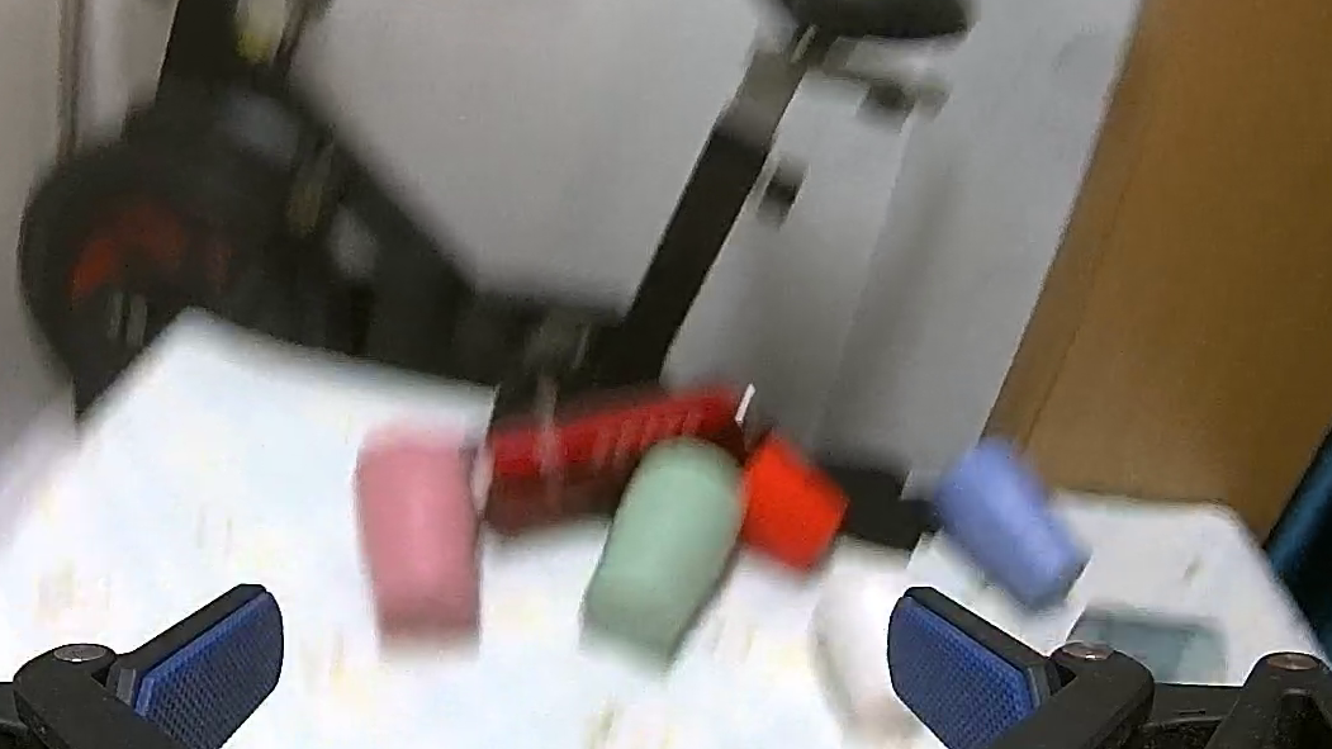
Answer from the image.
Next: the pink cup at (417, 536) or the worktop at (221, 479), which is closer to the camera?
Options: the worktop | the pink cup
the pink cup
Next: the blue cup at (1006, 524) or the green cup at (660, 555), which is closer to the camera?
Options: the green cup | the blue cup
the green cup
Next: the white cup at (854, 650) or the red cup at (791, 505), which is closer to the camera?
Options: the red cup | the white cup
the white cup
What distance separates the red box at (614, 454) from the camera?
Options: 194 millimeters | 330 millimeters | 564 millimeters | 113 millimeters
564 millimeters
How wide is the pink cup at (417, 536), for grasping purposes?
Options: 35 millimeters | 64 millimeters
64 millimeters
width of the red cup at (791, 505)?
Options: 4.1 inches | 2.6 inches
2.6 inches
